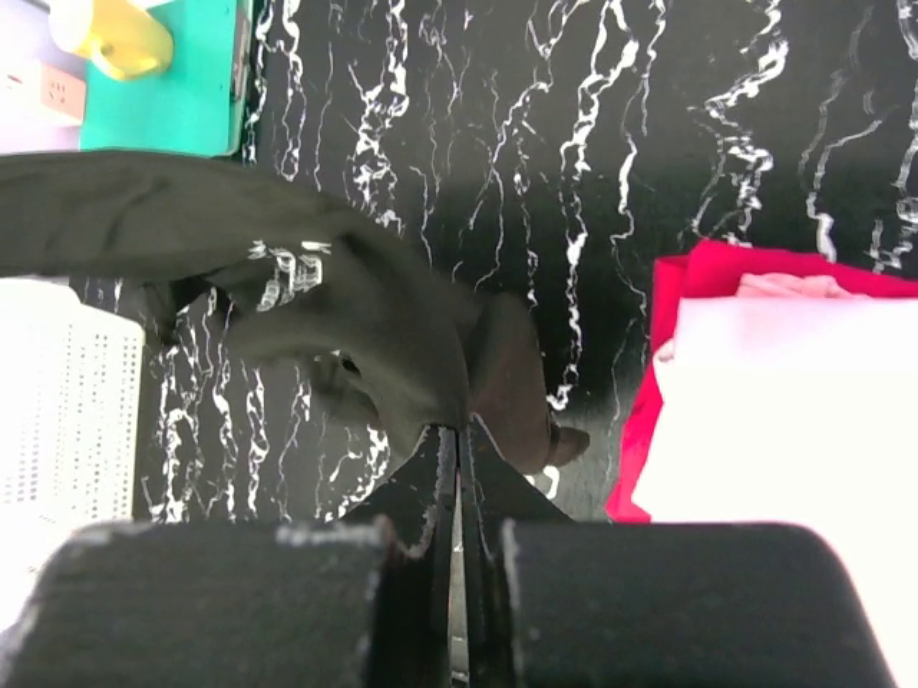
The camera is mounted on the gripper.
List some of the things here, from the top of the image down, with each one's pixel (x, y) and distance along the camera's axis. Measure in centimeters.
yellow mug: [122, 39], 62.4 cm
white power outlet: [58, 96], 73.6 cm
green cutting board: [187, 108], 67.0 cm
red folded cloth: [712, 268], 37.8 cm
pink cloth: [773, 284], 35.4 cm
white plastic basket: [69, 370], 76.7 cm
white folded cloth: [803, 412], 33.5 cm

